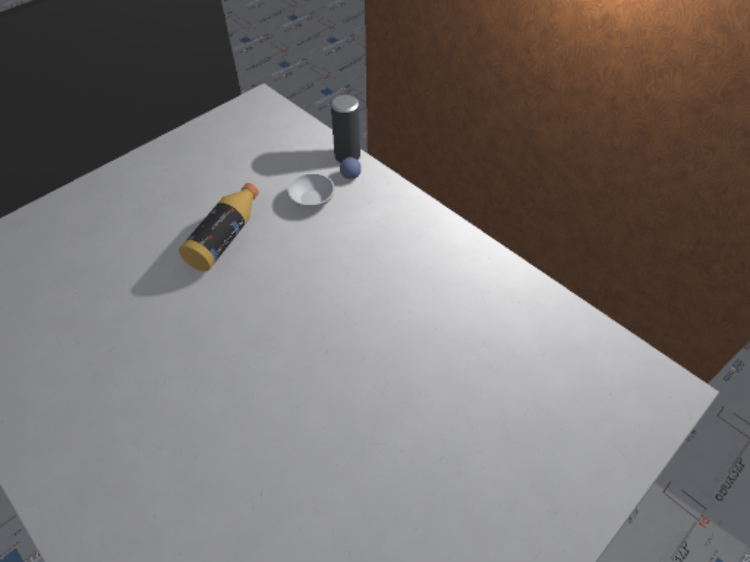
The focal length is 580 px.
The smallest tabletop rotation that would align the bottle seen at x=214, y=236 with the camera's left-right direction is 66 deg.
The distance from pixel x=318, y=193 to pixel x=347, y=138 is 122 mm.
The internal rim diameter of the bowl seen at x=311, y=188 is 83 mm.
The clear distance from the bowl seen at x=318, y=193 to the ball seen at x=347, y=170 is 32 mm.
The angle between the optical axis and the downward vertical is 38 deg.
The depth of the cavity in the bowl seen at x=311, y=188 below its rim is 25 mm.
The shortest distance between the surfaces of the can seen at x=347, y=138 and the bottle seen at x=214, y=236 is 184 mm.
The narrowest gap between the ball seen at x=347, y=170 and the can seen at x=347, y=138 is 12 mm.
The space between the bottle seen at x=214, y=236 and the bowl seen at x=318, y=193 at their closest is 55 mm.
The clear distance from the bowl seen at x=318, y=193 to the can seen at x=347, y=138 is 69 mm.
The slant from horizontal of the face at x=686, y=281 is 90 deg.
